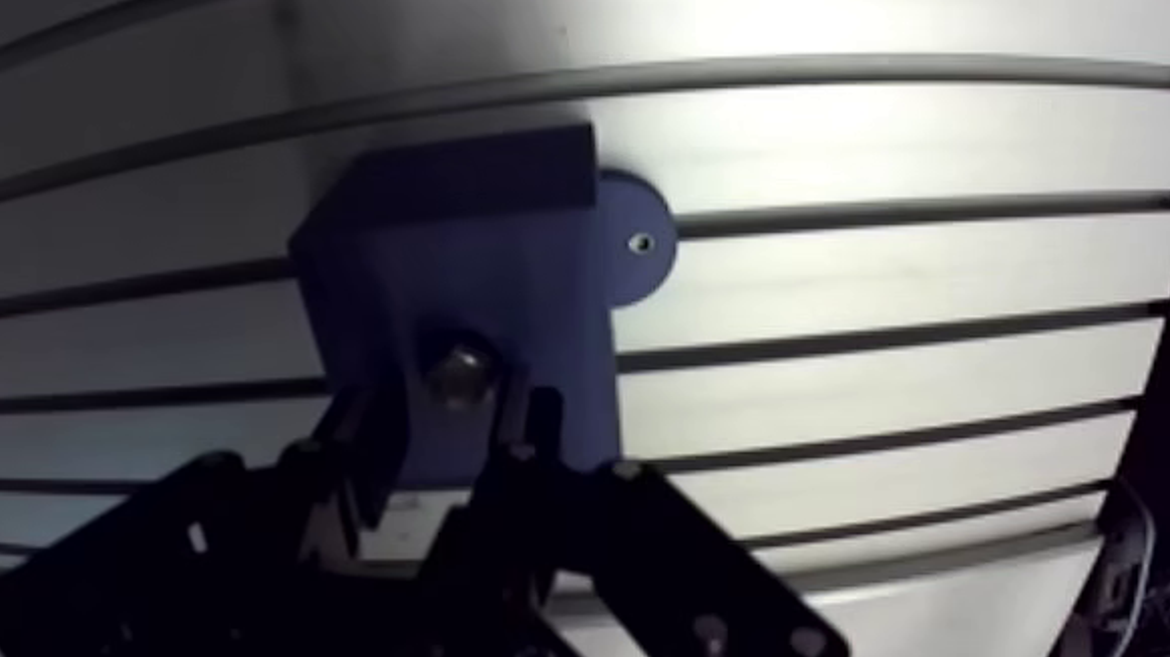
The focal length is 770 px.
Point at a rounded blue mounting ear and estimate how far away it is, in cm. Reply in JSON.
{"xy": [634, 207], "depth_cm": 23.4}
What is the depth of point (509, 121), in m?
0.228
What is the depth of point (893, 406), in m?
0.284
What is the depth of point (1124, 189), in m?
0.244
